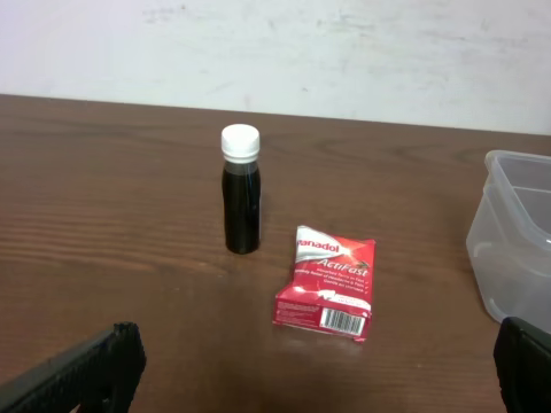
Q1. what is distance of the surface at (x=134, y=169) to the camera
Report lengths in centimetres.
A1. 44.1

Q2. Pick the nearer of the red packet at (x=328, y=295) and the surface at (x=327, y=174).
A2. red packet at (x=328, y=295)

Q3. Is the container at (x=536, y=248) at a shallower depth than the white cap at (x=241, y=142)? True or false?
A3. True

Q4. From this vantage point, how far off is the surface at (x=109, y=174), in centimetres?
A4. 43.0

Q5. In this image, which is closer: the surface at (x=44, y=304) or the surface at (x=129, y=65)?
A5. surface at (x=44, y=304)

Q6. What's the camera's distance to the surface at (x=420, y=86), in centimetres?
A6. 53.9

